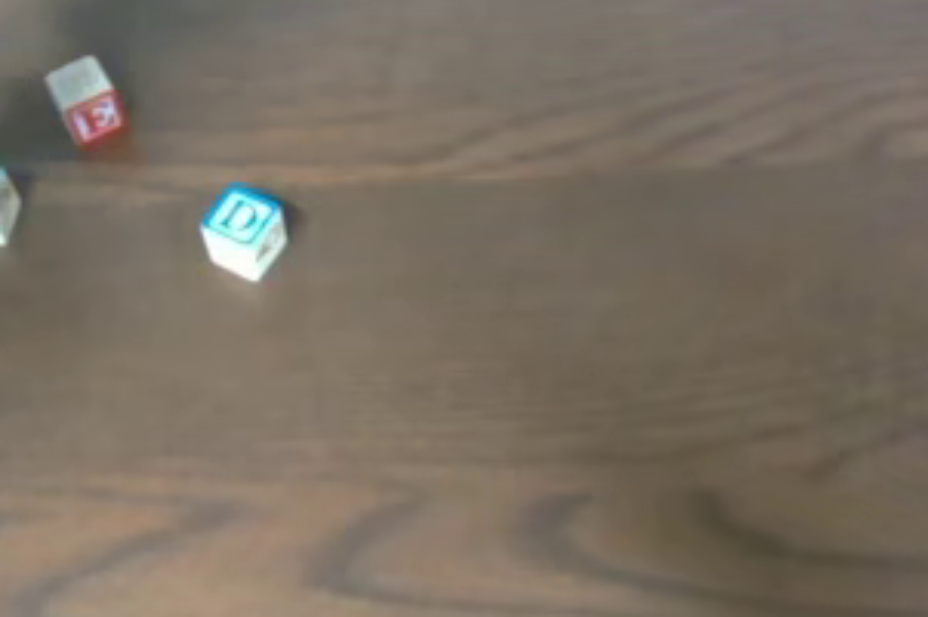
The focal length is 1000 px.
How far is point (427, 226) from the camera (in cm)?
51.8
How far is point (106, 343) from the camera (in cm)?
50.5
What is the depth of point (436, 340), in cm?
48.9
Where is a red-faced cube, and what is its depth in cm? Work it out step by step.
Location: (87, 100)
Endpoints: (69, 64), (106, 139)
Size in pixels = √((106 − 69)² + (139 − 64)²) = 84 px
Physical size ≈ 4.3 cm
Distance from the camera = focal length × physical size ÷ size in pixels = 1000 × 4.3 ÷ 84 = 51.2 cm
